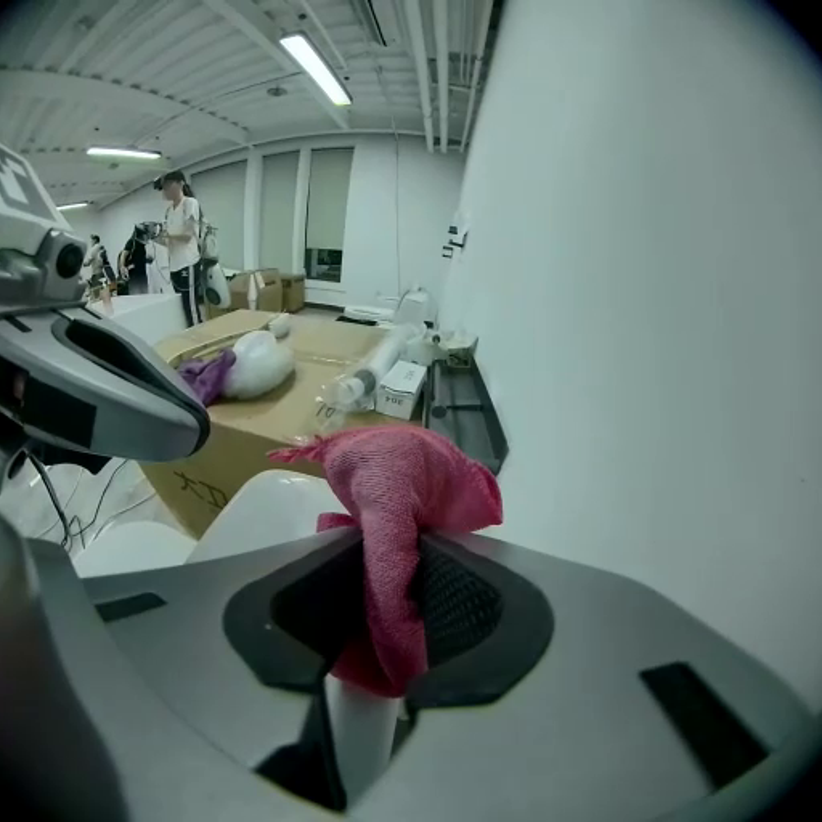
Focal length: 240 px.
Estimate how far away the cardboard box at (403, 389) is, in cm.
36.3
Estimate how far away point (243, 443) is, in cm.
30.5
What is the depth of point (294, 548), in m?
0.08
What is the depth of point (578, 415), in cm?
14.9
